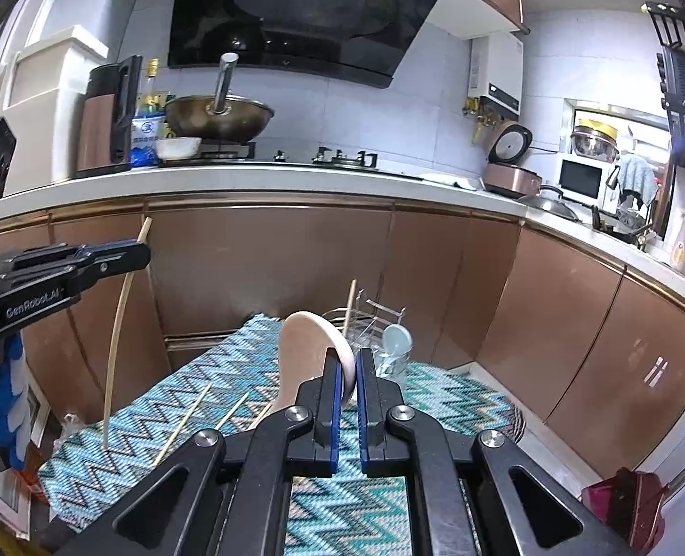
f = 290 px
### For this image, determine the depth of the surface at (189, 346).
61.6cm

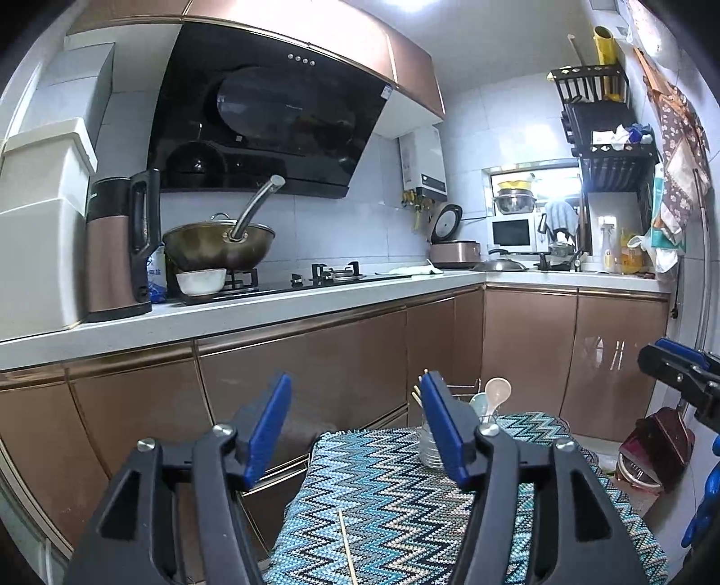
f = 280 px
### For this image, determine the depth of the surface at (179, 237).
54.6cm

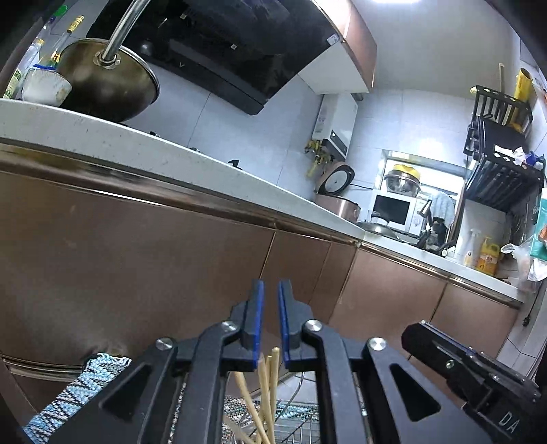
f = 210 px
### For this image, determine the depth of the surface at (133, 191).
21.5cm

